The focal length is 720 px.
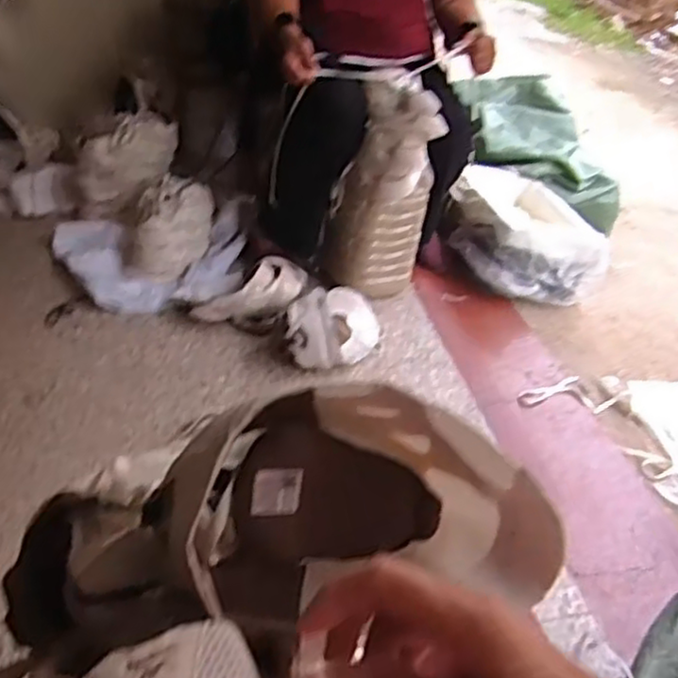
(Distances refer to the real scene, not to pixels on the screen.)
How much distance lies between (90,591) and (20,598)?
4.6 centimetres

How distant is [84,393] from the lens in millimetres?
1241

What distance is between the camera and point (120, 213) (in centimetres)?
174.7

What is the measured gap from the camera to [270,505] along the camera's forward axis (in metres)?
0.40

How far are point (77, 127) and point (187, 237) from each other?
1.931ft

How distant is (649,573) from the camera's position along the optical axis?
104.7 centimetres

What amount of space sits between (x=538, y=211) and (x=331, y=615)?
165.8cm

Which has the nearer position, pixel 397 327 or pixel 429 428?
pixel 429 428

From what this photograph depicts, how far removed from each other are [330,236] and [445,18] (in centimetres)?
57.7

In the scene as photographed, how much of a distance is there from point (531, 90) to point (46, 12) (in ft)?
4.59

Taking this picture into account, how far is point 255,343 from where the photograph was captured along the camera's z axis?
140.3cm

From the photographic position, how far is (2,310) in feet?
4.60

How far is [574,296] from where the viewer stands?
172.2 centimetres

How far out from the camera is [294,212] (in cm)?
155.1

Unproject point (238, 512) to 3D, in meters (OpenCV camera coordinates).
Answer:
(-0.056, 0.096, 0.398)

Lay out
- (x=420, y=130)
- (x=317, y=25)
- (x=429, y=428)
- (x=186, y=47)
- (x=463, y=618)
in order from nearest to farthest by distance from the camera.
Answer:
(x=463, y=618) < (x=429, y=428) < (x=420, y=130) < (x=317, y=25) < (x=186, y=47)

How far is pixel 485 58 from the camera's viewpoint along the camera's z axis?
1481 millimetres

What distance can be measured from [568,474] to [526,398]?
0.19 meters

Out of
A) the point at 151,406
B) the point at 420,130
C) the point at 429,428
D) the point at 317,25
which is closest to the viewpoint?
the point at 429,428

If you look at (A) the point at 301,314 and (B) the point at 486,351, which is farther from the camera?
(B) the point at 486,351

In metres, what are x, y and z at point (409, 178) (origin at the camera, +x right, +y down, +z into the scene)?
(0.137, -0.312, 1.408)

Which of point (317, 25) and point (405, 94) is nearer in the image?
point (405, 94)

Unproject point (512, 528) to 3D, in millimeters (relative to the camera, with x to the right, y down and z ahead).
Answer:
(95, 104, 395)
